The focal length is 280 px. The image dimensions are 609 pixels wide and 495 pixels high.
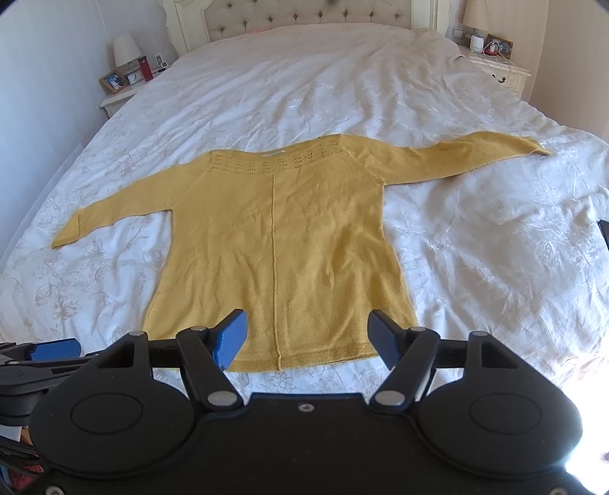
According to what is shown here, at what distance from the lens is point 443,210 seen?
0.460m

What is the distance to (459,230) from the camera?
432 mm

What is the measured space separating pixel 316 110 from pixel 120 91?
167.6 cm

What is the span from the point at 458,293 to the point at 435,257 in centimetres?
7.1

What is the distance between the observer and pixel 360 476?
36 mm

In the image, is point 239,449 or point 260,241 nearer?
point 239,449

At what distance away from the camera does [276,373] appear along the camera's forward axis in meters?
0.346

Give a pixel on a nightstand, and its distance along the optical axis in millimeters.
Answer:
(117, 99), 1368 millimeters

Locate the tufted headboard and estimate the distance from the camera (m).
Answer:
(304,15), 1.295 m

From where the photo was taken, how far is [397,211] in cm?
47.8

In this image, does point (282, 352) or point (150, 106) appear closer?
point (282, 352)

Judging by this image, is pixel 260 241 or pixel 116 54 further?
pixel 116 54

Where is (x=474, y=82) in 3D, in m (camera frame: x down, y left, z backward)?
(-0.622, -0.614, -0.772)

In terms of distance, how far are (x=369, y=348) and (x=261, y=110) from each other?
705 mm

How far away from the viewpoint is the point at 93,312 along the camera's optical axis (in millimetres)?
398

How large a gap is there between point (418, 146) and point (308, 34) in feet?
3.557

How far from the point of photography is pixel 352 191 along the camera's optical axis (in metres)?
0.511

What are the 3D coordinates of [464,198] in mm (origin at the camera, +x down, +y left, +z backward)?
(-94, -283, -450)

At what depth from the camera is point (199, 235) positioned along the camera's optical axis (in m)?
0.488
